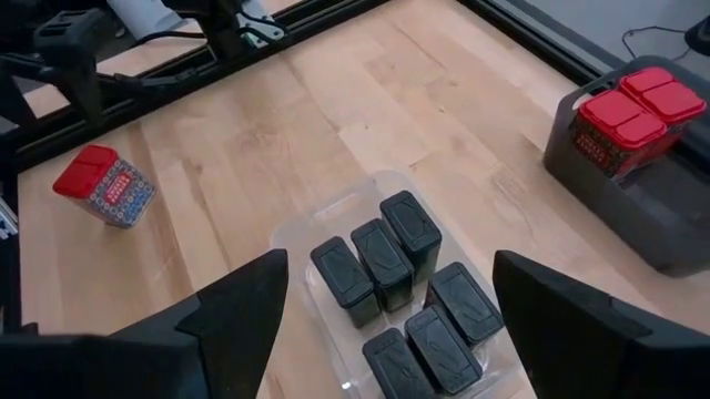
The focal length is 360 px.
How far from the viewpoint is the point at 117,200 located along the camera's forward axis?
412 millimetres

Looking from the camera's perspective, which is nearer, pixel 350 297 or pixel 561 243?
pixel 350 297

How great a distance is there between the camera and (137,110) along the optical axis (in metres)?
0.533

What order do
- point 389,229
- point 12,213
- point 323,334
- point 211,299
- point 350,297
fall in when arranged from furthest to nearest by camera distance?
1. point 12,213
2. point 323,334
3. point 389,229
4. point 350,297
5. point 211,299

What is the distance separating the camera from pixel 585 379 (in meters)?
0.069

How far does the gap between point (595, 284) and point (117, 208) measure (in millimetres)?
517

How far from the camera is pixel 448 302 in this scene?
0.869 feet

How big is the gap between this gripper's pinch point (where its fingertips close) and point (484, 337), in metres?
0.179

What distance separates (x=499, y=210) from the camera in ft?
1.282

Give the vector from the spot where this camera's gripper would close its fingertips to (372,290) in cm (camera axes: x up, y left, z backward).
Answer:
(-5.2, 0.0, -17.0)

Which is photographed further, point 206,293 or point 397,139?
point 397,139

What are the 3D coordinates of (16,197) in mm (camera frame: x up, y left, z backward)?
(4, 473, -490)

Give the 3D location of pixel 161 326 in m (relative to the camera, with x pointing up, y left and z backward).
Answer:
(-0.021, 0.034, -0.061)

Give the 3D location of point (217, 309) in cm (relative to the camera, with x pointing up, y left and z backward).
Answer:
(-2.0, 2.6, -6.7)

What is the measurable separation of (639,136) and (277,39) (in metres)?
0.493

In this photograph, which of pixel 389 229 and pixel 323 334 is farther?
pixel 323 334

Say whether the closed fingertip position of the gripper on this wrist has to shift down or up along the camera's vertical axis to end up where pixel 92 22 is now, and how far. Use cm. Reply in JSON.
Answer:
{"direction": "up", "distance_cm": 15.6}

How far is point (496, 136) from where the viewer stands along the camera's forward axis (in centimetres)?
44.1

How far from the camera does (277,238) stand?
407 mm

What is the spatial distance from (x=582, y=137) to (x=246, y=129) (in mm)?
409

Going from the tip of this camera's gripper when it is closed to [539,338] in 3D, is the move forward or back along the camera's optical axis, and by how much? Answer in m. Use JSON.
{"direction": "back", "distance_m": 0.026}

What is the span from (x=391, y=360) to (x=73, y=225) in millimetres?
444

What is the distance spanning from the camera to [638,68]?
0.364 metres

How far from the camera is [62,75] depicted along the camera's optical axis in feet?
0.917

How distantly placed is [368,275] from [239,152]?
0.924 feet

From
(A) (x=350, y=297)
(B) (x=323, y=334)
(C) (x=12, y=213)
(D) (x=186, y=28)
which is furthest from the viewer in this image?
(D) (x=186, y=28)
